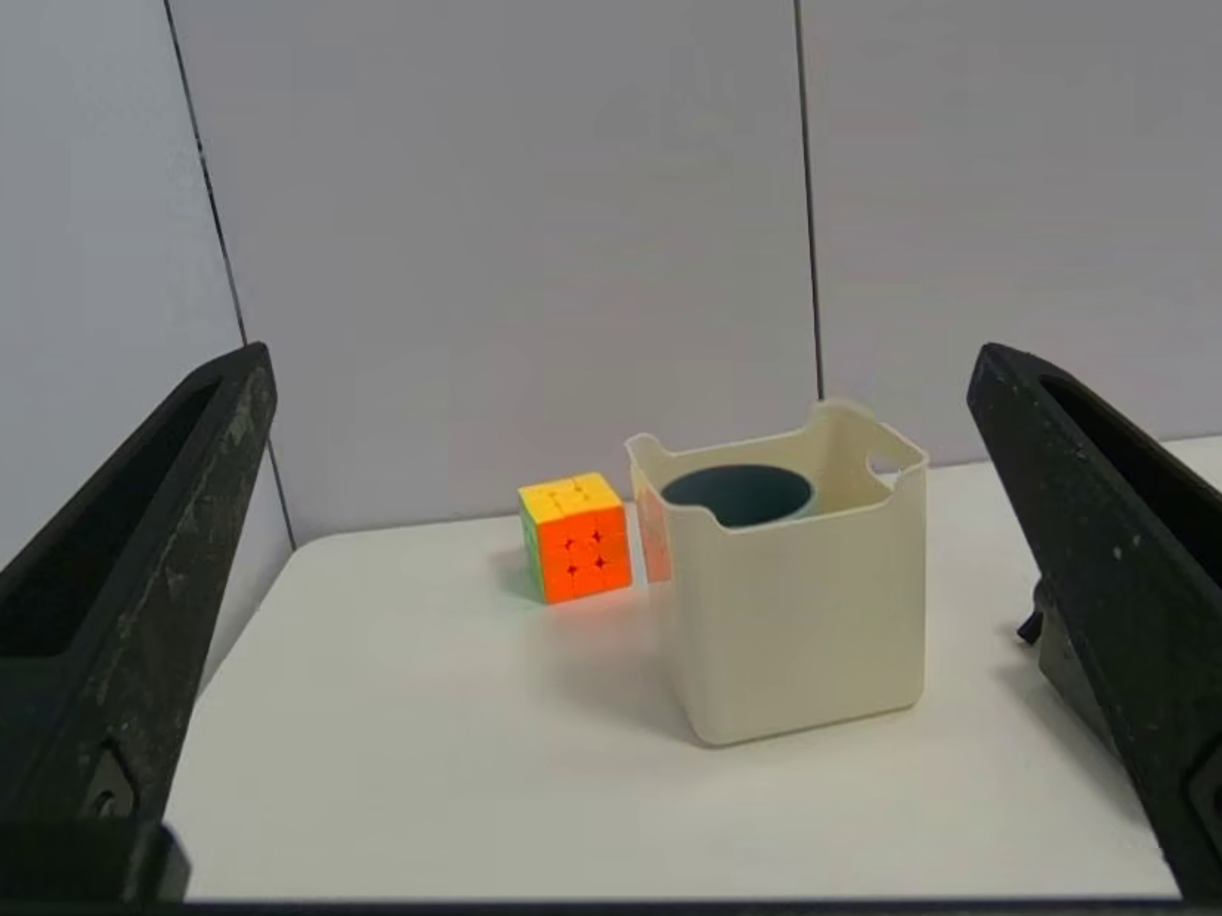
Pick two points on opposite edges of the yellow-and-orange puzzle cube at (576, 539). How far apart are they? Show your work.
Real size ≈ 7.3 cm
Endpoints: (563, 479), (589, 595)
Apparent size = √((589 - 563)² + (595 - 479)²) = 119 px
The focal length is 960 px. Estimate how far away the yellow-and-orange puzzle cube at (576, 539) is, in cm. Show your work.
Distance from the camera = focal length × real size / apparent size = 960 × 7.3 / 119 = 58.9 cm
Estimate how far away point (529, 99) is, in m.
0.62
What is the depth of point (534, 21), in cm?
60.2
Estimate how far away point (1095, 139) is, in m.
0.61
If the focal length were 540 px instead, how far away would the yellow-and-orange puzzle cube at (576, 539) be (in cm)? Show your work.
Distance from the camera = focal length × real size / apparent size = 540 × 7.3 / 119 = 33.1 cm
